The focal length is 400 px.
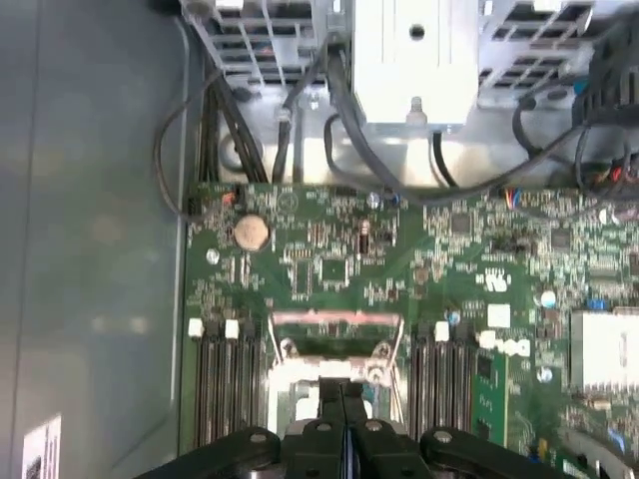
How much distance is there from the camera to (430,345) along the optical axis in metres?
0.22

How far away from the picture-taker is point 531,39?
187mm

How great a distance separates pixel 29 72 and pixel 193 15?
0.289ft

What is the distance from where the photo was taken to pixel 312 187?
0.24m

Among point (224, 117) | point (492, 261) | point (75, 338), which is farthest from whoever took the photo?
point (224, 117)

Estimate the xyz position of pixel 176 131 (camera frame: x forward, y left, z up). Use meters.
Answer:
(0.222, 0.079, 0.064)

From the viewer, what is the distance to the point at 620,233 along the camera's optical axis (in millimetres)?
228

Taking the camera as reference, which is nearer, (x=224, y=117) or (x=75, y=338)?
(x=75, y=338)

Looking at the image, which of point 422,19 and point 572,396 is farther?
point 572,396

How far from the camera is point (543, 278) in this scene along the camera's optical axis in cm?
22.9

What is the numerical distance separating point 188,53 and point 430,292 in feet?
0.66

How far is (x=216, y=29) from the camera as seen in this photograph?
187mm

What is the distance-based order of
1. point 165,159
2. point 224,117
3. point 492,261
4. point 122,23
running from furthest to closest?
point 224,117 > point 492,261 > point 165,159 > point 122,23

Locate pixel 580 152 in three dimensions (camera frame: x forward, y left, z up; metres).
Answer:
(0.222, -0.149, 0.052)

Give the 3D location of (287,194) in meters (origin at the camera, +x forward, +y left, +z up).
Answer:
(0.236, 0.018, 0.030)

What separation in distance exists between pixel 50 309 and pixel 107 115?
0.08 meters

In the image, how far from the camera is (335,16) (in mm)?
173

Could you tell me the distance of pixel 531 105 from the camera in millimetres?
248

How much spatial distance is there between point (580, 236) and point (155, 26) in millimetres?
258

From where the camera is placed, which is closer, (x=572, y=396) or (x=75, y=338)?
(x=75, y=338)

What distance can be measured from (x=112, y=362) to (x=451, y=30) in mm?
193

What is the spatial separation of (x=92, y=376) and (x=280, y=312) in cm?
10.5

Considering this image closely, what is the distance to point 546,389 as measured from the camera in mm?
226
